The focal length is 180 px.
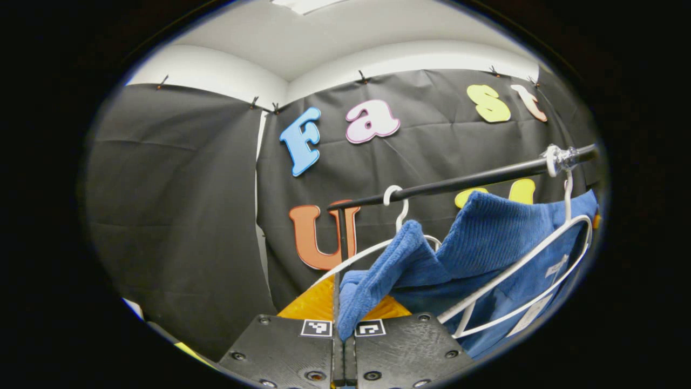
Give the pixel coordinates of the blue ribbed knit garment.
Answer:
(486,237)

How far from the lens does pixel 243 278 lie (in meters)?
0.567

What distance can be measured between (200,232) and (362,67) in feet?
5.795

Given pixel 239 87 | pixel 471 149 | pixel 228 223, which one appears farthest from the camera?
pixel 239 87

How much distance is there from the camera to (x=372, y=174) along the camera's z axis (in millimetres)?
604

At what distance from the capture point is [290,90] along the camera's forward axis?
4.931ft

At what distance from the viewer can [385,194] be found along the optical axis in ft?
0.828

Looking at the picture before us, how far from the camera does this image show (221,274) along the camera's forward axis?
0.503 metres

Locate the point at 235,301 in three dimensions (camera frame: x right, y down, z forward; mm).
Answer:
(-467, 508, 493)

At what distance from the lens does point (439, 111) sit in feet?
1.731

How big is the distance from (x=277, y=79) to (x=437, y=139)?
75.77 inches

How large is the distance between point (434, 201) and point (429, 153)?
0.190 metres

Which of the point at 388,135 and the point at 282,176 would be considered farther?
the point at 282,176

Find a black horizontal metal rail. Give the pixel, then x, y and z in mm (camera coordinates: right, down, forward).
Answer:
(464,183), at (139, -17, 166)

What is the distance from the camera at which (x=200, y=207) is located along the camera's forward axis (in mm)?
517

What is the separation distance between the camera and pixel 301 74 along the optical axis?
1496 millimetres

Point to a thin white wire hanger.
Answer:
(518, 269)

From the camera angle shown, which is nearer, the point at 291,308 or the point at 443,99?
the point at 291,308

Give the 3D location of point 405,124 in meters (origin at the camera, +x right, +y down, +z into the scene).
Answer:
(0.231, -0.310, 0.573)

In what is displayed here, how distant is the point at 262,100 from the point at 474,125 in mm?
1682
